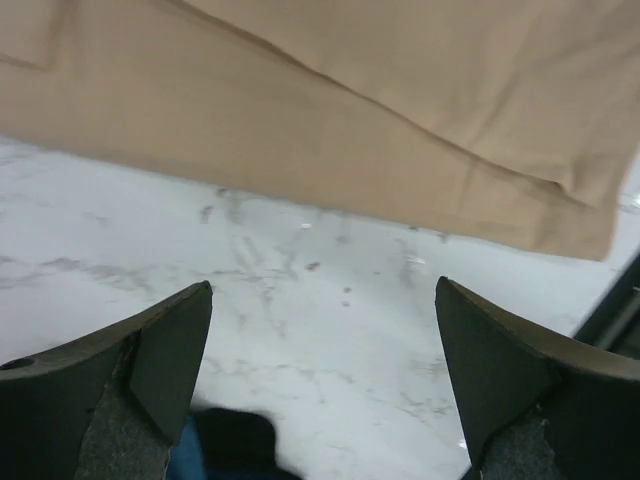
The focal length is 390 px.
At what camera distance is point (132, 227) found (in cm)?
30.4

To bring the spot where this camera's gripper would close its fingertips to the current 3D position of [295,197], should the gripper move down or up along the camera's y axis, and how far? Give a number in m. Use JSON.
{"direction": "up", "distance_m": 0.052}

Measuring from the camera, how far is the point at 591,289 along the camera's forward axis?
0.312 meters

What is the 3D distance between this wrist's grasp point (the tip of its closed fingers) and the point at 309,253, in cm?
15.8

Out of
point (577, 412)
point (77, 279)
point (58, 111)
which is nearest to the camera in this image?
point (577, 412)

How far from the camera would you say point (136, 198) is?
0.978 feet

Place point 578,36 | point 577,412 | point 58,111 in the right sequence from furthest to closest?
1. point 58,111
2. point 578,36
3. point 577,412

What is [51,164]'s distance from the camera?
0.292 metres

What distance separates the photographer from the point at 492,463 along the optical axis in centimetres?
10.0

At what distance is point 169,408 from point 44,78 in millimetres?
282

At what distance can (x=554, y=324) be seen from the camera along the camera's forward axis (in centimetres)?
32.0

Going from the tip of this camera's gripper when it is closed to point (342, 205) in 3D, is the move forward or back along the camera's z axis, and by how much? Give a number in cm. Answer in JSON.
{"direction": "forward", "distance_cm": 14.8}

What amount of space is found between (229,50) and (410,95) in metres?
0.130

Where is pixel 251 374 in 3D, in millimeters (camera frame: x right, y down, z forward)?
(-64, 114, 335)

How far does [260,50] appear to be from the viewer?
0.270m

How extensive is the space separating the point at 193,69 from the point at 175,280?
0.525 feet

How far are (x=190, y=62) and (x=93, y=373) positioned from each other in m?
0.254

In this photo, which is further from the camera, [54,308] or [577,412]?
[54,308]

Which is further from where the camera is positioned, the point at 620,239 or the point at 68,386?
the point at 620,239

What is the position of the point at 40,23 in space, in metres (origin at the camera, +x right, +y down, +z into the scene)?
(-0.197, -0.150, 0.268)

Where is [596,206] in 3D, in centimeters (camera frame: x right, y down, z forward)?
(18.9, -2.4, 27.1)

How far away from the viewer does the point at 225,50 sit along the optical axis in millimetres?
271

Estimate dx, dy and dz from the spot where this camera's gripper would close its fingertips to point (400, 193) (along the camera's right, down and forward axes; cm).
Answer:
(5.7, -5.4, 14.2)

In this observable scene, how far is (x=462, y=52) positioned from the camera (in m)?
0.268

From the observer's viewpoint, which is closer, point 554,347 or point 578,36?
point 554,347

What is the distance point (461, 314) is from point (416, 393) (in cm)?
24.4

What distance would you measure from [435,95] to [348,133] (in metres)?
0.066
